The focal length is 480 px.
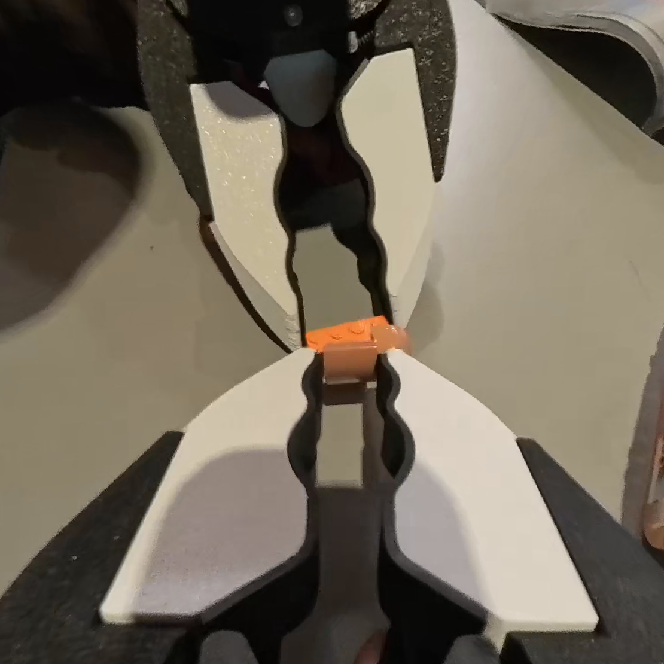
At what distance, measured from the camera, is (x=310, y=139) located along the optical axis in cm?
20.8

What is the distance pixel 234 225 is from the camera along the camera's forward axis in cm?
16.9

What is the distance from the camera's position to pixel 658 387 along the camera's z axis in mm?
170

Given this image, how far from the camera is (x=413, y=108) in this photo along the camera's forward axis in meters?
0.17

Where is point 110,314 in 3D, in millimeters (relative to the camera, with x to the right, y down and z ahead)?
(-93, -6, 213)

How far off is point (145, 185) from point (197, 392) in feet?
0.40

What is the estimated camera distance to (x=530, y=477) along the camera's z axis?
0.08 meters

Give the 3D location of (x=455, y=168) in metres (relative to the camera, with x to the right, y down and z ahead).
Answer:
(0.061, -0.077, 0.240)

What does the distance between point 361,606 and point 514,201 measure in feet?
0.60

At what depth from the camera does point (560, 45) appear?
28.2cm

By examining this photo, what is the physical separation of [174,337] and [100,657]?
6.14 inches

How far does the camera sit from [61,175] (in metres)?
0.26

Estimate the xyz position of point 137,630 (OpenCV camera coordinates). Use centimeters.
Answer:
(-2.5, 3.8, 5.9)

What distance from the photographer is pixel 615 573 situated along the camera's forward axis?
0.07 metres

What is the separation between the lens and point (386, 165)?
168 mm
